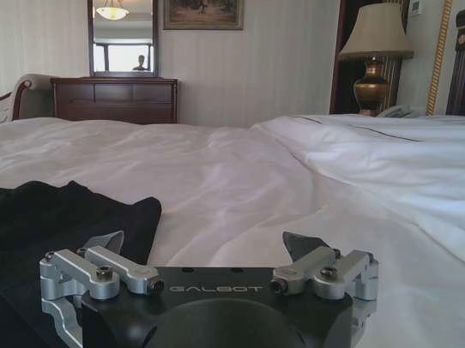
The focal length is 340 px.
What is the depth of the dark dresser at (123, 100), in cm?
311.6
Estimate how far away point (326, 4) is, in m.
3.242
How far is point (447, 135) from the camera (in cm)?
61.0
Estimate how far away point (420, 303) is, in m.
0.267
